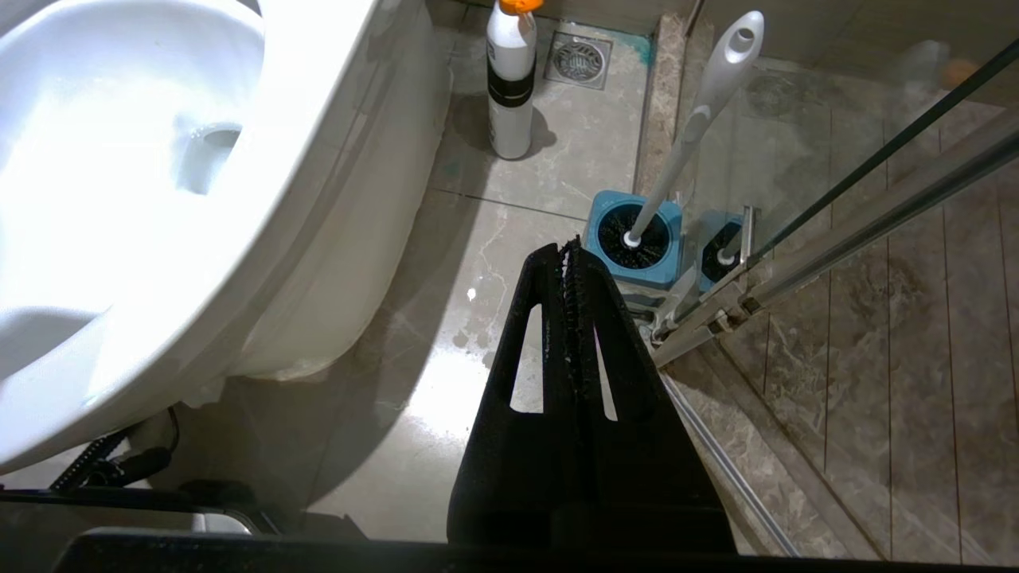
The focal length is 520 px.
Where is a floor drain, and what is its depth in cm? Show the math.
Position in the image: (579, 57)
Edge pixels: (548, 53), (608, 66)
Apparent size = sqrt((608 - 548)^2 + (66 - 53)^2) = 61 px
Real size: about 9.7 cm
Depth = focal length * real size / apparent size = 520 * 9.7 / 61 = 82.7 cm
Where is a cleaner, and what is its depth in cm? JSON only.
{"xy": [509, 87], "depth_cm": 61.7}
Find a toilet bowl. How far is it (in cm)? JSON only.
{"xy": [119, 159], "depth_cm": 48.5}
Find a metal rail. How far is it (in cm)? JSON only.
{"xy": [852, 242], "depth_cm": 25.9}
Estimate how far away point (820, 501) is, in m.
0.592
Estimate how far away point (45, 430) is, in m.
0.259
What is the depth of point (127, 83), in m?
0.477
